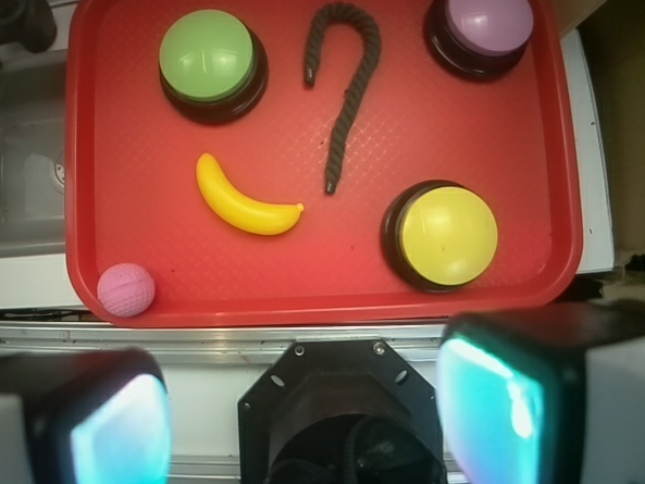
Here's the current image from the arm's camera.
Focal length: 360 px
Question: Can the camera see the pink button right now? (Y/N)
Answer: Y.

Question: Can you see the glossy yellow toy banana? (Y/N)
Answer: Y.

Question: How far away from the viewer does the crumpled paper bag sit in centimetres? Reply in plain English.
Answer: I can't find the crumpled paper bag in this picture.

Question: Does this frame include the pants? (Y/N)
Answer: N.

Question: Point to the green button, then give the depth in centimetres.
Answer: (207, 56), 26.3cm

